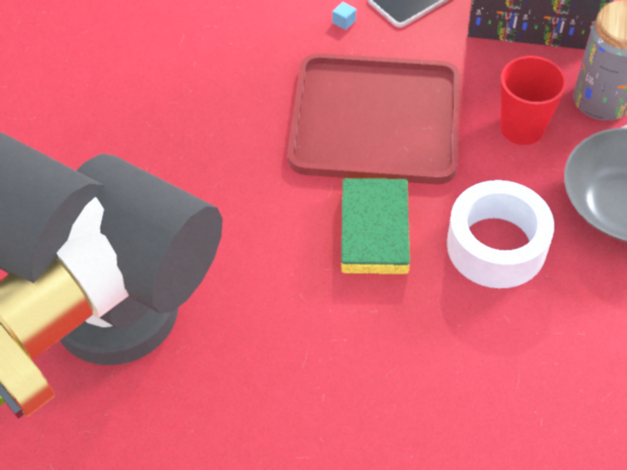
Q1. If you stretched a string from the sponge at x=374, y=226 straight to the spot at pixel x=46, y=363, how long would it be? Roughly is fine.
A1. About 0.4 meters apart.

Q2. I want to know how far the cup at x=531, y=87 is from the tray at x=375, y=118. Roughly is fine.
A2. Roughly 0.2 meters in a straight line.

Q3. Seen from the camera, which is farther off, the cube at x=344, y=16 or the spot at pixel x=2, y=307?
A3. The more distant is the cube at x=344, y=16.

